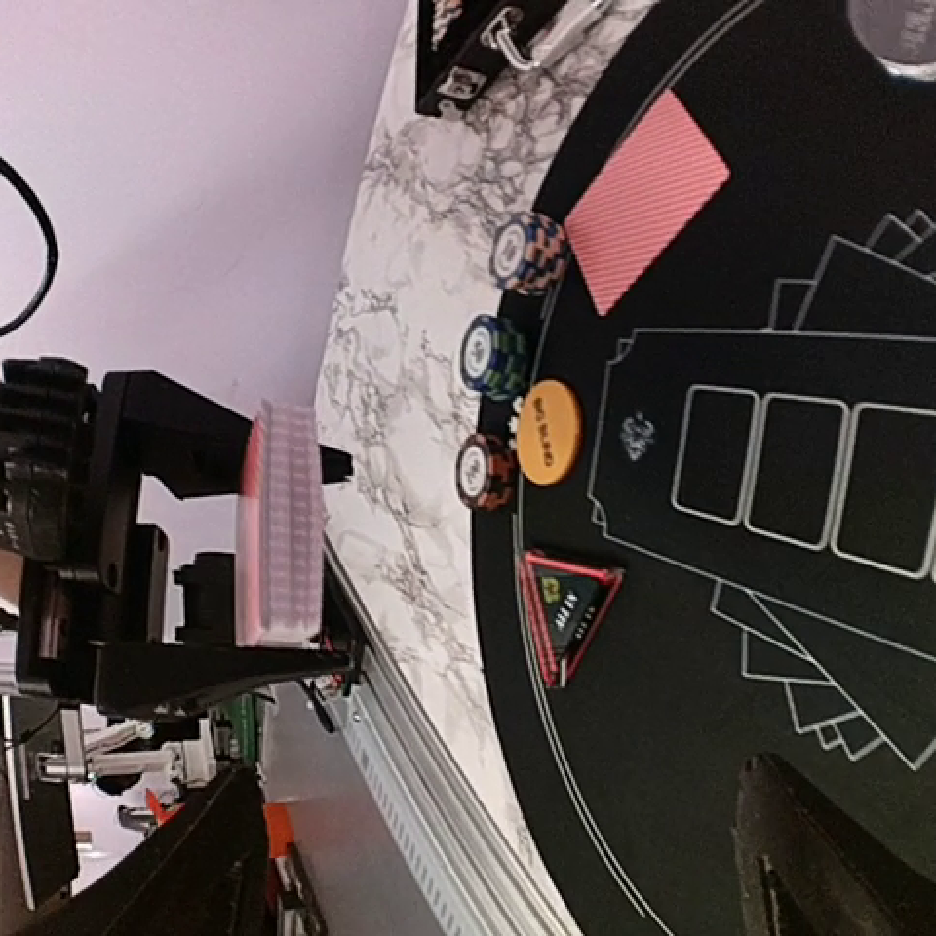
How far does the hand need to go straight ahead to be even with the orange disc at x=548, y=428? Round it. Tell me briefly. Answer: I'd say 9 inches.
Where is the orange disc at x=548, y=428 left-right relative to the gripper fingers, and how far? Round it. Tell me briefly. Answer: About 1 inch right.
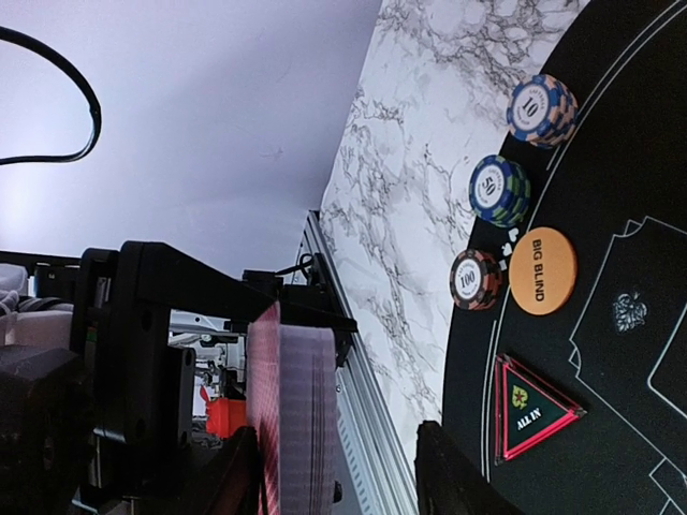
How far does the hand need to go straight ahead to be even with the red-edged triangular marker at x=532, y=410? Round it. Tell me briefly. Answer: I'd say 2 inches.
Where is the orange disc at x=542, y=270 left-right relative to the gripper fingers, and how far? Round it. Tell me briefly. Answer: About 5 inches right.
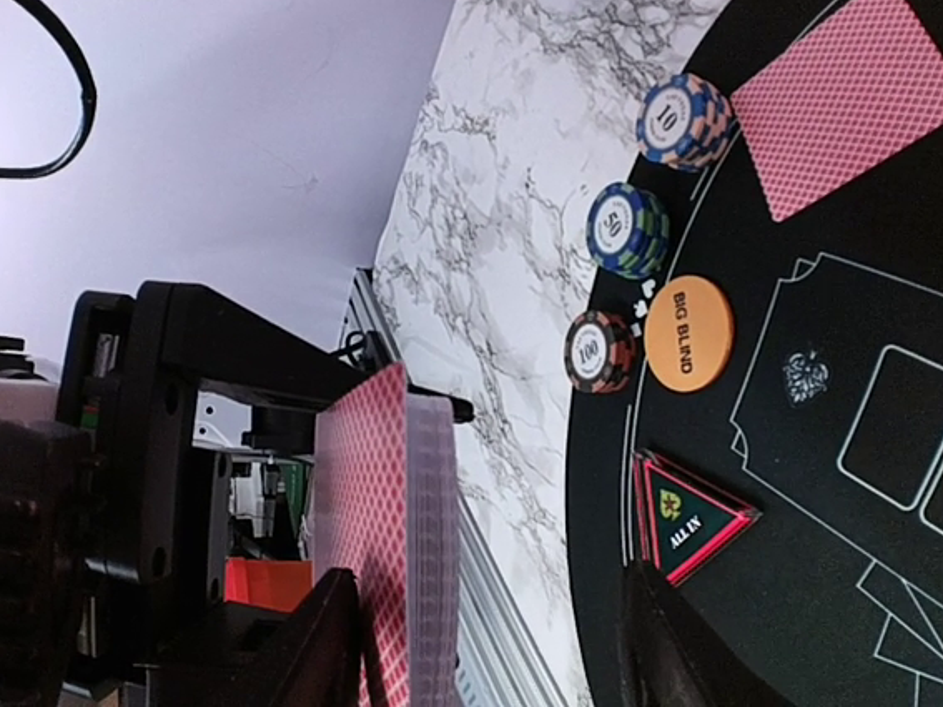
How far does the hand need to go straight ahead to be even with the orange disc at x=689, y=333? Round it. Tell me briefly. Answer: I'd say 5 inches.
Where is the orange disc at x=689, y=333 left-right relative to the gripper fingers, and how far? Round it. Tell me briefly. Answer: About 3 inches right.
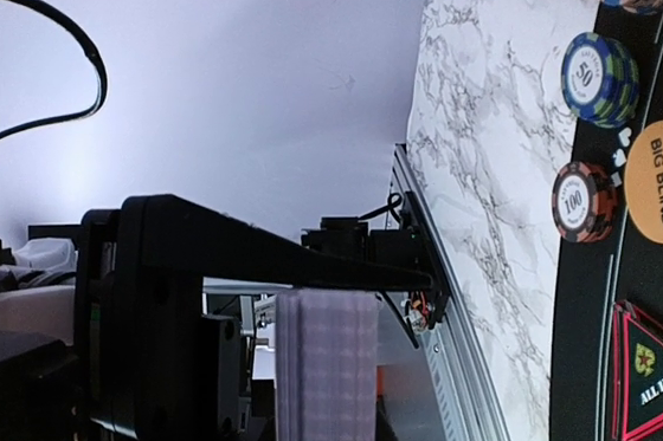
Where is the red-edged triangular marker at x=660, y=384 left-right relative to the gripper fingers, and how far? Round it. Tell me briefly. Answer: About 5 inches right.
